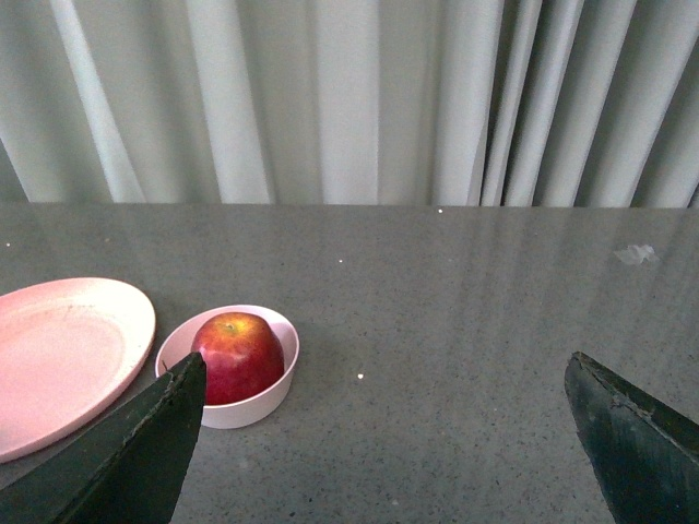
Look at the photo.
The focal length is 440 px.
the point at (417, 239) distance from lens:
63.4 cm
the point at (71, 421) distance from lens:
34.0 cm
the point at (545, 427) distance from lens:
35.7 cm
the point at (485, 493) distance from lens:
31.1 cm
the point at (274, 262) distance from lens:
57.7 cm
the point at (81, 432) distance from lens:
35.4 cm
